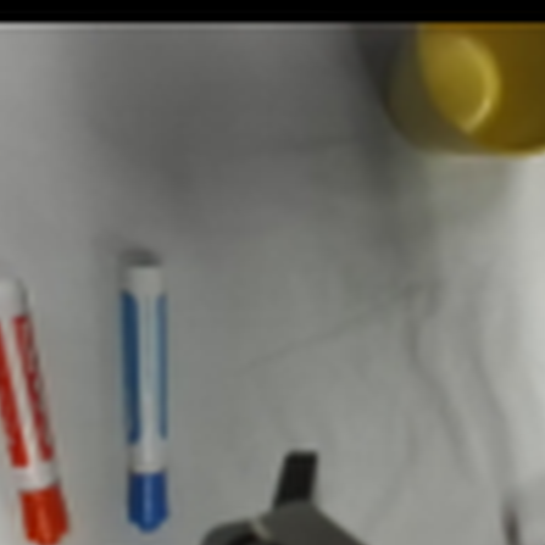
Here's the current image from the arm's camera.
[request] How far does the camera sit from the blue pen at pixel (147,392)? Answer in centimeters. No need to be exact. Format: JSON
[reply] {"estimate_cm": 33}
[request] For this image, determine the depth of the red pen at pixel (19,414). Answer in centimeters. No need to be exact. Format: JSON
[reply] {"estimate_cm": 32}
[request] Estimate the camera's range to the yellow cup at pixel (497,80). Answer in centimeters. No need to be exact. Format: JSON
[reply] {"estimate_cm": 34}
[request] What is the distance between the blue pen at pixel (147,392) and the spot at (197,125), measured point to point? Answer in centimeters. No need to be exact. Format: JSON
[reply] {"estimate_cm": 13}
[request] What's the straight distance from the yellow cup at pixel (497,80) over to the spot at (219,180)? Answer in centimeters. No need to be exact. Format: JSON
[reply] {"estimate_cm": 14}
